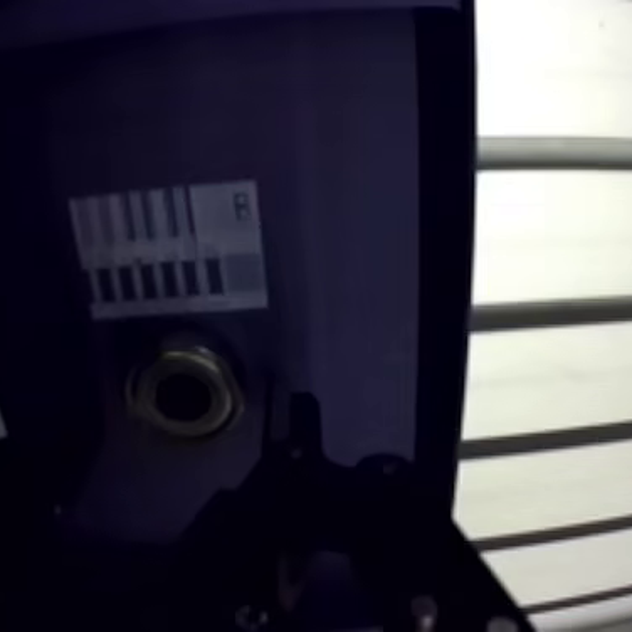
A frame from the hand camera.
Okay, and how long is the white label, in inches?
Around 2.0 in, longest side.
